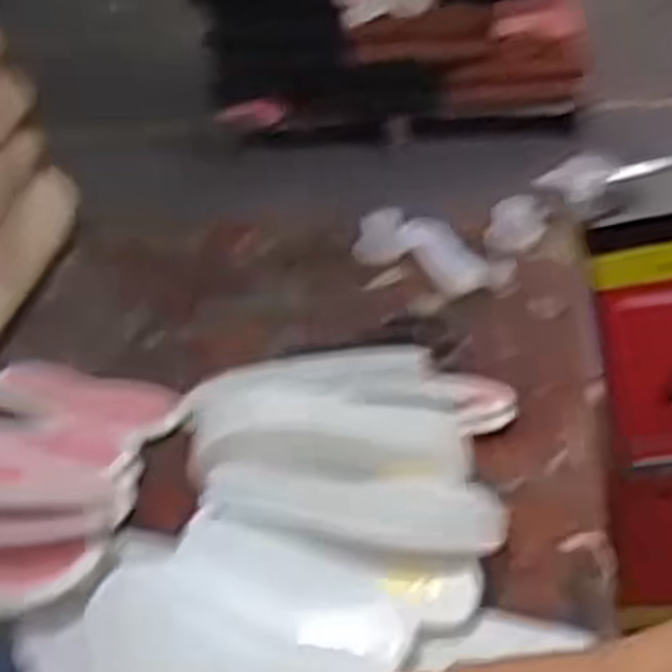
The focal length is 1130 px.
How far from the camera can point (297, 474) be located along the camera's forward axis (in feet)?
2.900

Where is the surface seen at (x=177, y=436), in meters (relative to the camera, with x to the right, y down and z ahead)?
(-0.141, 0.090, 1.001)

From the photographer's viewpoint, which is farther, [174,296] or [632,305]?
[632,305]

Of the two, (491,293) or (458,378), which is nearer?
(458,378)

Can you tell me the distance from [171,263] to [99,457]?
30.5cm

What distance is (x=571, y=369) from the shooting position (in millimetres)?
1094

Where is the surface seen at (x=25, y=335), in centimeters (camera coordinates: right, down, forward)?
(-32.2, -0.1, 115.9)

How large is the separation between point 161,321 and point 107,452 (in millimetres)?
212

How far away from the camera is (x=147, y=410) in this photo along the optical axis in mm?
1031

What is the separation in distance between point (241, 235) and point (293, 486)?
555 millimetres

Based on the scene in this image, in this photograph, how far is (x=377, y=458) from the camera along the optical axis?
3.022 ft

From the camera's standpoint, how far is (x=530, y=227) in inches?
51.79

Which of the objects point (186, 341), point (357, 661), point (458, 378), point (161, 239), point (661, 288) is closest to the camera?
point (357, 661)

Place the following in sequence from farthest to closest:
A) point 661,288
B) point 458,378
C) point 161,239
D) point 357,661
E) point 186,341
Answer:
1. point 661,288
2. point 161,239
3. point 186,341
4. point 458,378
5. point 357,661

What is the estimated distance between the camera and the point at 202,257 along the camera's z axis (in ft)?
4.181

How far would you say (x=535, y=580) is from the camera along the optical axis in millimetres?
866

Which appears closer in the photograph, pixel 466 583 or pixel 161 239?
pixel 466 583

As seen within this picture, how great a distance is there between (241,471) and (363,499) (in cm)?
9.7

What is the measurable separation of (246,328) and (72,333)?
180 millimetres

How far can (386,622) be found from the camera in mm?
794

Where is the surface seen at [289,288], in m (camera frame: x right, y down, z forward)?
(-0.050, -0.051, 1.228)

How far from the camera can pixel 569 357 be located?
3.670 ft

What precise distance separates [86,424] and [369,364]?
10.42 inches
